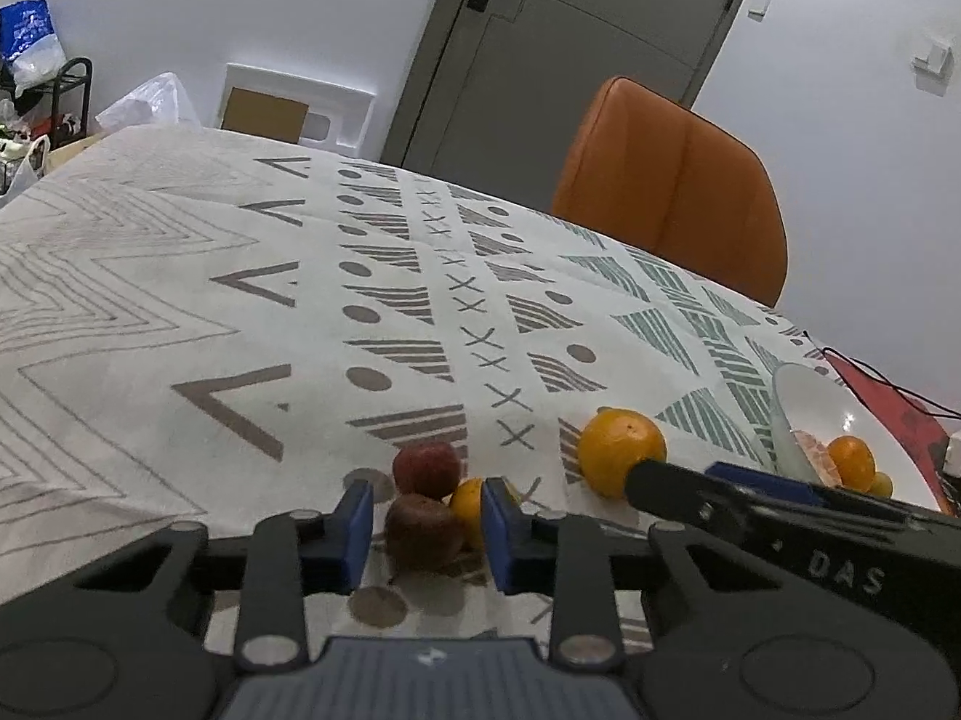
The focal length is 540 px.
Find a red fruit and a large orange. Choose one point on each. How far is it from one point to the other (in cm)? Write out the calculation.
Red fruit: at (427, 468), depth: about 17.4 cm
Large orange: at (621, 451), depth: about 20.3 cm
Gap across the image: about 7.7 cm
Depth gap = 20.3 - 17.4 = 2.9 cm
Distance = sqrt(gap across the image^2 + depth gap^2) = sqrt(7.7^2 + 2.9^2) = 8.2 cm
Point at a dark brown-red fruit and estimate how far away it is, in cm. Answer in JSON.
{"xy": [423, 531], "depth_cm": 15.6}
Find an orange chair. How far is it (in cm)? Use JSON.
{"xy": [676, 184], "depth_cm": 72.3}
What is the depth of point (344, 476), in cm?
17.9
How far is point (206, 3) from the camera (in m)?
1.20
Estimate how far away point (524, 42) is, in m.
1.35
